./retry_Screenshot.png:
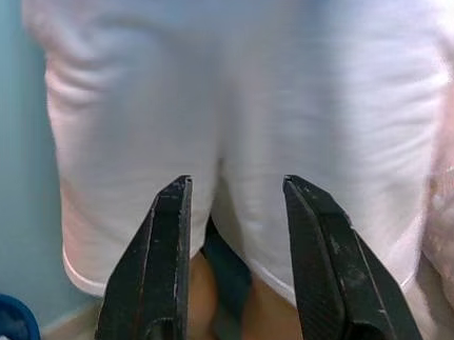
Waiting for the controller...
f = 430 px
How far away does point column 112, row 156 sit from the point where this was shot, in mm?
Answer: 367
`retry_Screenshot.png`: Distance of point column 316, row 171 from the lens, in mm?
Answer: 346
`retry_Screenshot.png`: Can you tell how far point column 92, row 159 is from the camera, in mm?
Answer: 368
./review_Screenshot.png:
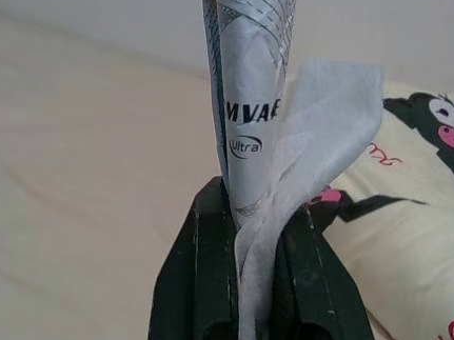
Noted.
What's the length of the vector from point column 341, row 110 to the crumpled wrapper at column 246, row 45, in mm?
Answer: 36
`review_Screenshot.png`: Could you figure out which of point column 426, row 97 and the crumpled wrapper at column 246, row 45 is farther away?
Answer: point column 426, row 97
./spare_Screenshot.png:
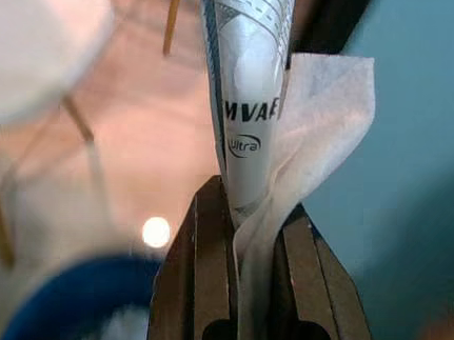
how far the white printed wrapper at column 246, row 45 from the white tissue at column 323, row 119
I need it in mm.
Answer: 28
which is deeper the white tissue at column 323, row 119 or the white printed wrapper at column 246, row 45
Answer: white tissue
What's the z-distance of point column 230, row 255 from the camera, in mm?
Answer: 73
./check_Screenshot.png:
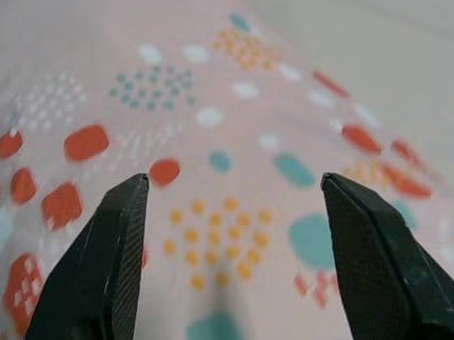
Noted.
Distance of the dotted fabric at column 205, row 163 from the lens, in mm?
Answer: 263
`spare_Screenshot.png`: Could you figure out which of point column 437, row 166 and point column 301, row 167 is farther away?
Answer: point column 437, row 166
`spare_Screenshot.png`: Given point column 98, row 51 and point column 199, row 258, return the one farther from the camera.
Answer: point column 98, row 51
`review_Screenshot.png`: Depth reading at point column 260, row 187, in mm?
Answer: 79
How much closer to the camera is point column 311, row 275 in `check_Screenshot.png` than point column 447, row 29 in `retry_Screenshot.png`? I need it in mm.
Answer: 72
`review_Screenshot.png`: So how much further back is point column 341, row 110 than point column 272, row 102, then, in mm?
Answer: 22
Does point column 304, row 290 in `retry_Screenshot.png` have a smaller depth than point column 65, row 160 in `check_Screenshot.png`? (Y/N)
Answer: Y
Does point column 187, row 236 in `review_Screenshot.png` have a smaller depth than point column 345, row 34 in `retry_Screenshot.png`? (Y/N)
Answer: Y
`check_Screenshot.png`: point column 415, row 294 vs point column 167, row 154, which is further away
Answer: point column 167, row 154
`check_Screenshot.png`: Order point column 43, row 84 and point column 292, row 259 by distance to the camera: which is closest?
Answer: point column 292, row 259
